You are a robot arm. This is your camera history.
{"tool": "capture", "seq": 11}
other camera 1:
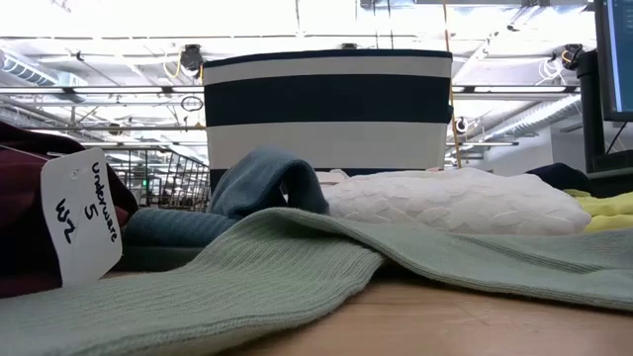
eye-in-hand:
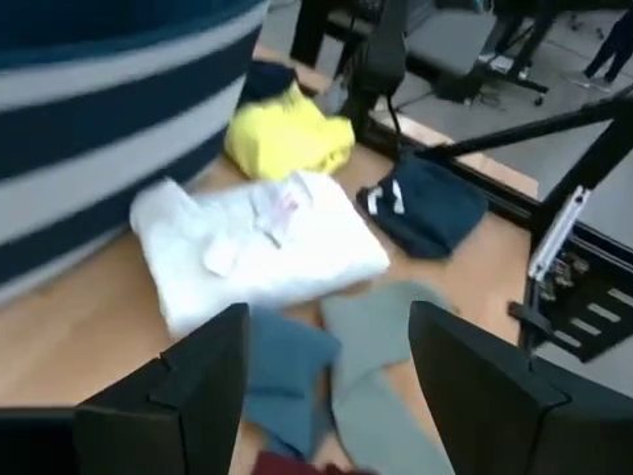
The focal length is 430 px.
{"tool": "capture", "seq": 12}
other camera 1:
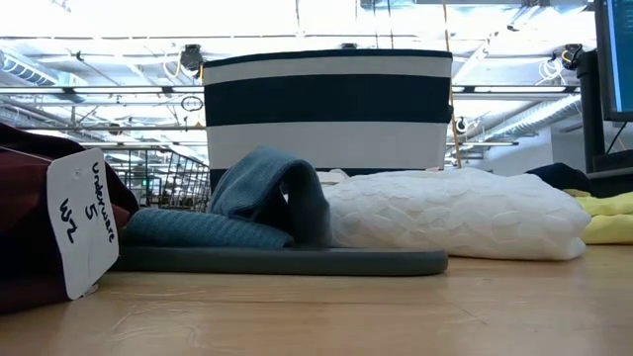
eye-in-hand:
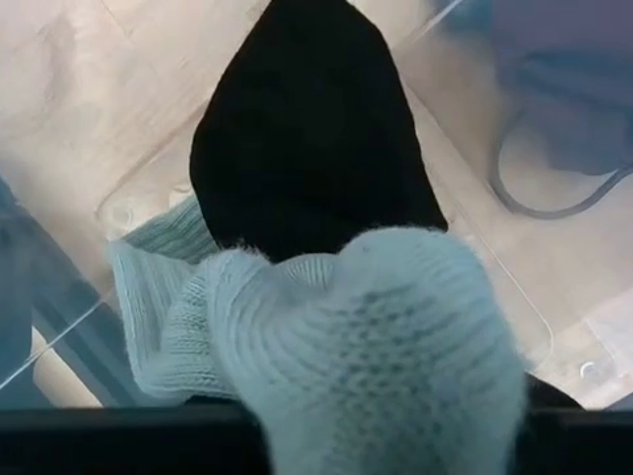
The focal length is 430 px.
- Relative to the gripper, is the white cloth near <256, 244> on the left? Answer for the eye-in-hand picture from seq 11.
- Yes
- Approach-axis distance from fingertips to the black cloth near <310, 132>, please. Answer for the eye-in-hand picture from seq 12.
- That'd be 3.1 cm.
